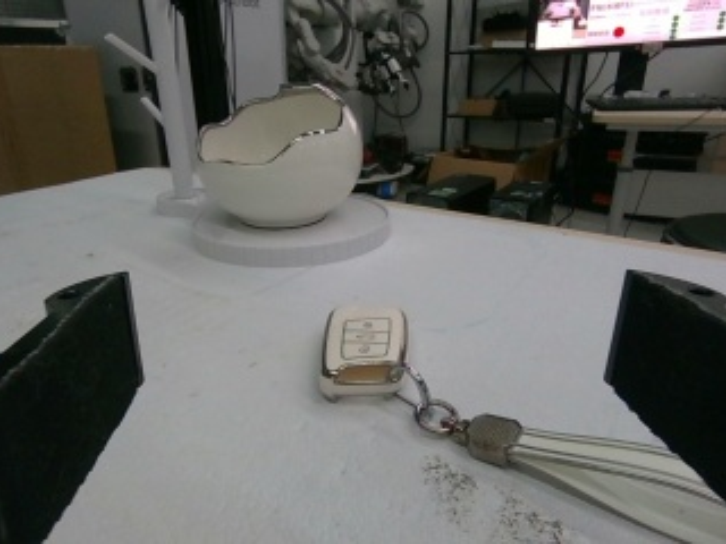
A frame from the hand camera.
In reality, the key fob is 1.4 in wide.
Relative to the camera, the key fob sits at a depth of 8.8 in.
